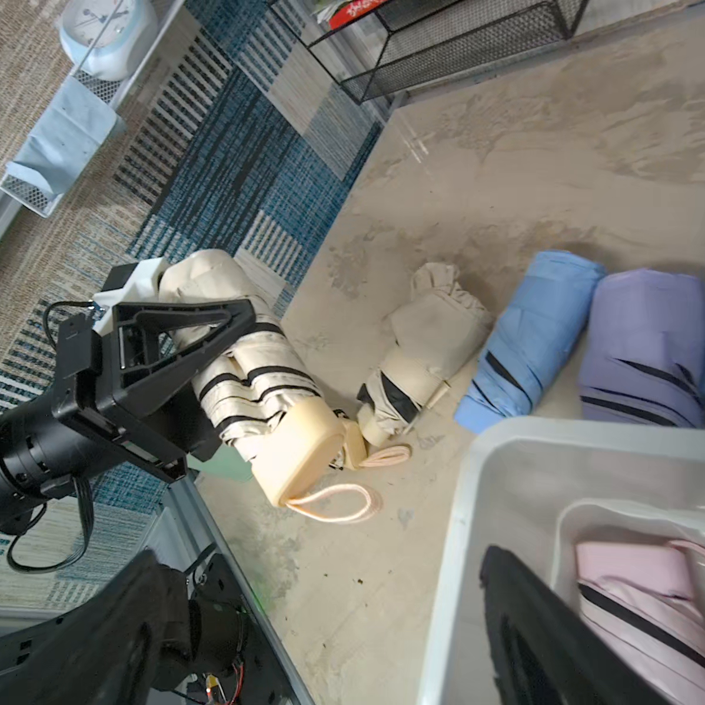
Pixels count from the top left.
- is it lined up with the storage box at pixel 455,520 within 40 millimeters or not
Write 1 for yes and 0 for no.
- 0
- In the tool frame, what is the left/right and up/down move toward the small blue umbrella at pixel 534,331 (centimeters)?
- 17.1 centimeters right and 4.4 centimeters down
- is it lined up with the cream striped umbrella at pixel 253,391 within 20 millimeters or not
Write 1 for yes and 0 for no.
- 0
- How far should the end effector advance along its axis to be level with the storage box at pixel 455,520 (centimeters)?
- 8.0 centimeters
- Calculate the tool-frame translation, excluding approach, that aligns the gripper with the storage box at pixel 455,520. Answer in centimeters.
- 6.5 centimeters right and 7.2 centimeters down
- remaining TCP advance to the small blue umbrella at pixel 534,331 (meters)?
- 0.236 meters
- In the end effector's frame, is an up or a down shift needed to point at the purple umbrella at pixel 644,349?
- down
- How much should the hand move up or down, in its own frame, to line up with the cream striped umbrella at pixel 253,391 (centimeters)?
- 2.2 centimeters down
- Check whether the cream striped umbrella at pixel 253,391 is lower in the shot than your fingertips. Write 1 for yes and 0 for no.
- 0
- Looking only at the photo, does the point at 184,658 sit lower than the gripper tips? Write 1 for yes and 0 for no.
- 1
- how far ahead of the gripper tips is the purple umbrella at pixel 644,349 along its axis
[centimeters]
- 17.6 centimeters
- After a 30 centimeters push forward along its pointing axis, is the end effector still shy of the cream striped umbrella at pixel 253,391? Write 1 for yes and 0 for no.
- 0
